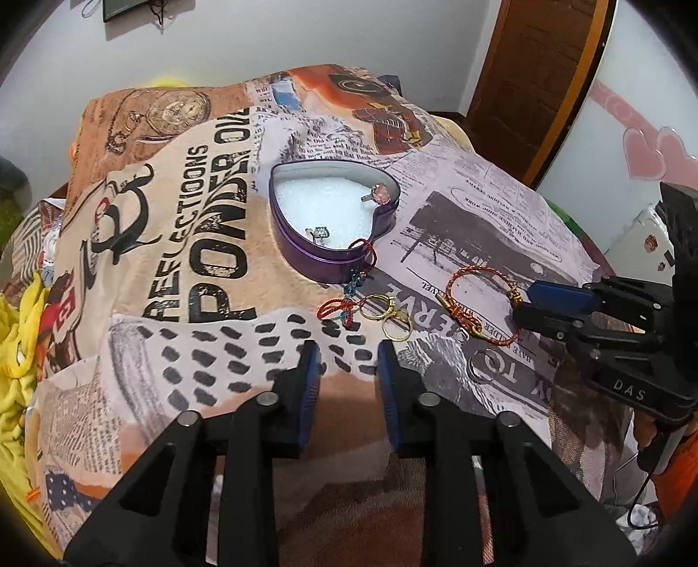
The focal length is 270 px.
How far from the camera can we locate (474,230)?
219 millimetres

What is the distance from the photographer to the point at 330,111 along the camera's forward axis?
441 mm

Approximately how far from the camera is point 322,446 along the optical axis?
9.6 centimetres

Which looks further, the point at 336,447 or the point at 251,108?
the point at 251,108

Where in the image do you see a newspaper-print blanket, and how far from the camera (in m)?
(196, 244), 0.156 m

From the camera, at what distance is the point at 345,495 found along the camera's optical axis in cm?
8.2

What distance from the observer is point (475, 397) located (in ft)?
0.445

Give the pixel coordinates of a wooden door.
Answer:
(545, 87)

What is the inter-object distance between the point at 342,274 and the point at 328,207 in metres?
0.053

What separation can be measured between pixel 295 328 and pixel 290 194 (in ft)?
0.348

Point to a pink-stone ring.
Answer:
[380, 194]

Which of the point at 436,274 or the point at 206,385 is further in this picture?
the point at 436,274

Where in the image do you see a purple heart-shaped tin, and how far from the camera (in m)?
[331, 262], 0.165 m

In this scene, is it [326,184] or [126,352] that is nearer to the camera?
[126,352]

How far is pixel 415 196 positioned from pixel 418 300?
0.374ft

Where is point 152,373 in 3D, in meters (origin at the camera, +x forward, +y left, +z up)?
(0.097, 0.094, -0.044)

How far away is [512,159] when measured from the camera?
1570 mm

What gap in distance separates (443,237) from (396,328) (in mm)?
94

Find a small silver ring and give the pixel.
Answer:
(319,232)

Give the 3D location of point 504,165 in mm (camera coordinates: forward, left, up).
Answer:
(1658, -1168, 880)

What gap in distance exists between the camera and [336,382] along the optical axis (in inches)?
4.96

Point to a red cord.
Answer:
[364,249]

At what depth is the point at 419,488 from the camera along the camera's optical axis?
0.299 feet
